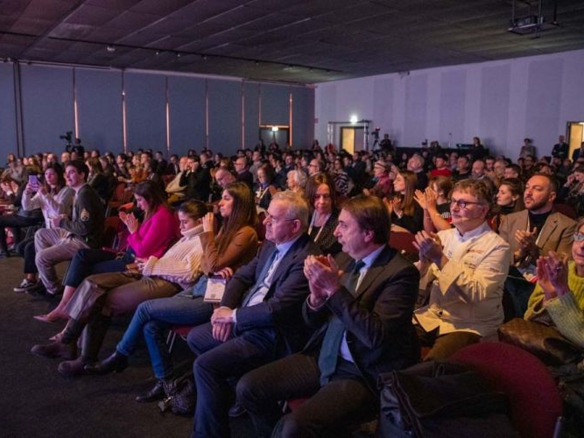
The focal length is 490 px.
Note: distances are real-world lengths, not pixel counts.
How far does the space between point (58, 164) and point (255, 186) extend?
3855 millimetres

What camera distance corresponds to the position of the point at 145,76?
1678cm

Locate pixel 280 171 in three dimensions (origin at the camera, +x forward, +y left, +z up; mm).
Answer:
(10586, 245, 1028)

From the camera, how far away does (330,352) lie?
6.80 feet

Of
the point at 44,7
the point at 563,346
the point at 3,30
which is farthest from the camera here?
the point at 3,30

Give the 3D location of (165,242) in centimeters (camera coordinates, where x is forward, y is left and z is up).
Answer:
(382, 98, -18)

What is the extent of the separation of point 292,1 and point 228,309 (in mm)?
6596

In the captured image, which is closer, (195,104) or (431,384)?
(431,384)

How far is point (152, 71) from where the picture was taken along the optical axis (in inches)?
660

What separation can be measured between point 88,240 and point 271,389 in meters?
3.19

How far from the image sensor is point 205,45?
39.3 ft

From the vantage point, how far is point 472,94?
14.8 metres

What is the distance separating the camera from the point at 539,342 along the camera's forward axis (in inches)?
77.2

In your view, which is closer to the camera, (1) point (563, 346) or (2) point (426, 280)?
(1) point (563, 346)

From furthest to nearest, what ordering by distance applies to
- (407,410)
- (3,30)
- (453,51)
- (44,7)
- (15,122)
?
(15,122)
(453,51)
(3,30)
(44,7)
(407,410)

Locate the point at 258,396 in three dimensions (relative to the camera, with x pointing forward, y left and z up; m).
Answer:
(2.12, 0.14, -0.77)

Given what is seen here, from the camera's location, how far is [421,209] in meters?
4.72

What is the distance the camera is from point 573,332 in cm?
193

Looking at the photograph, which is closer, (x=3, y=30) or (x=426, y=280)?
(x=426, y=280)

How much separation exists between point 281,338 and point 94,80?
15.7 m

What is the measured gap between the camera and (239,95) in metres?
19.0

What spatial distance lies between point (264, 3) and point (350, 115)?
36.5 ft

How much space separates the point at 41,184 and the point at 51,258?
1146 mm
